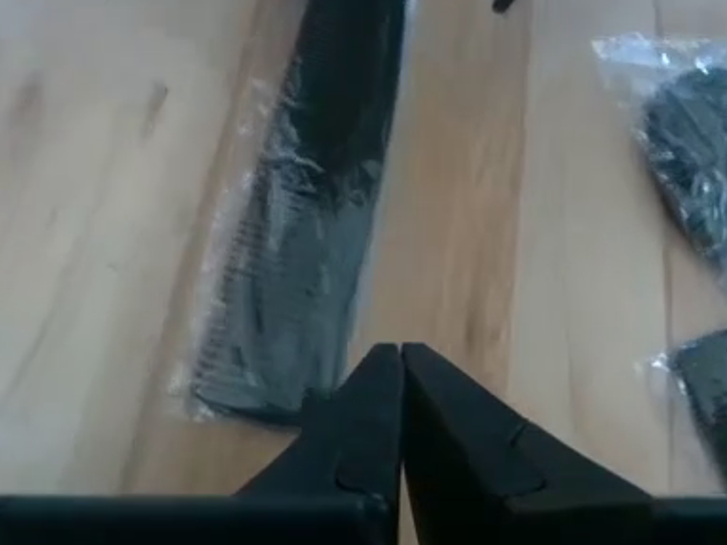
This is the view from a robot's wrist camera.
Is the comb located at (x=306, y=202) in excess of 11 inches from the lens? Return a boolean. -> false
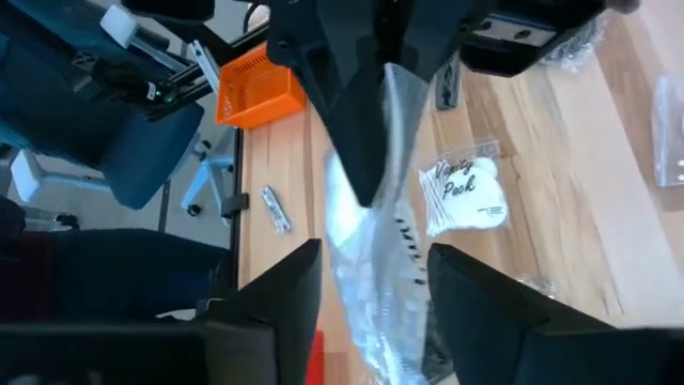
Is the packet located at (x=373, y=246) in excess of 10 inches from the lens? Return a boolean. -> false
